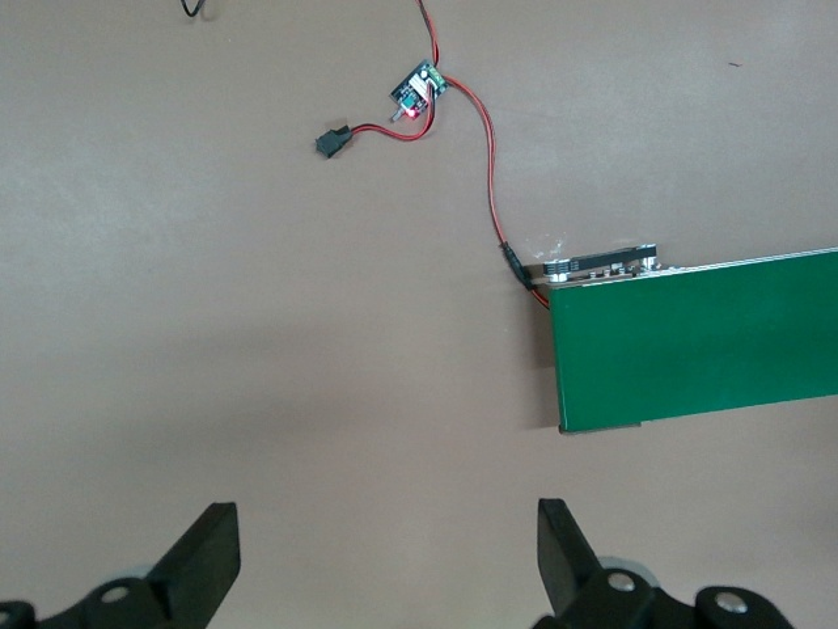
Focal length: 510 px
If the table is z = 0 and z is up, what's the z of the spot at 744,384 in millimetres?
74
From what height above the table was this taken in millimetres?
554
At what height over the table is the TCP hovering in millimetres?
404
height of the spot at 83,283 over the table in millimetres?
0
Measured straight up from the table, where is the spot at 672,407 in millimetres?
73
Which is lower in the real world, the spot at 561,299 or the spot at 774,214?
spot at 774,214
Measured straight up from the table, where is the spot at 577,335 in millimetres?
67
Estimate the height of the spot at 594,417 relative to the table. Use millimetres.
69
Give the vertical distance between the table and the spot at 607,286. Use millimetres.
69
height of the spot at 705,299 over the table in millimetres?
70
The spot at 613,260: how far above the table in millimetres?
50
